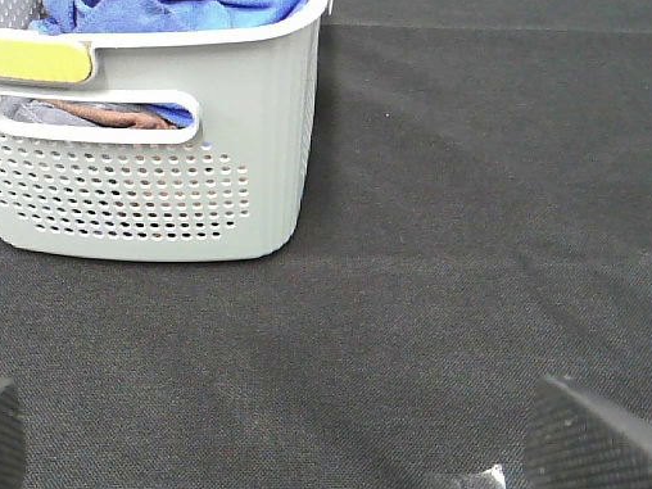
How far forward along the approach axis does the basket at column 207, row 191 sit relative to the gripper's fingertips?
about 29.2 cm
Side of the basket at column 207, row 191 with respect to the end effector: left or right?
left
